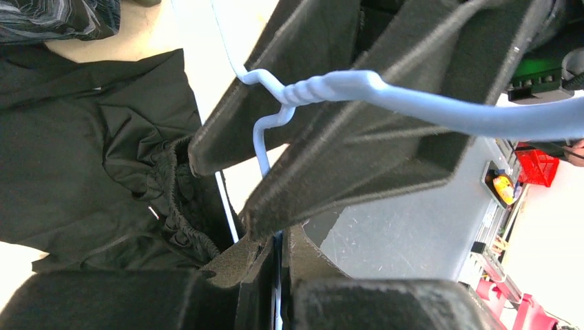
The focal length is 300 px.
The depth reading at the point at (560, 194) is 91.9 inches.
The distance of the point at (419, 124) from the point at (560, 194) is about 120.5 inches.
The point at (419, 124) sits 3.6 inches from the camera.
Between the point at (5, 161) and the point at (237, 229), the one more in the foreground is the point at (5, 161).
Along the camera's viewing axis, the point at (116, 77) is 12.6 inches out.
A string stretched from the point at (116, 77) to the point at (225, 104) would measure 11.6 inches.
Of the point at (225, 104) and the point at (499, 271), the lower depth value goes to the point at (225, 104).
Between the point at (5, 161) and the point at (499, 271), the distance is 38.1 inches.
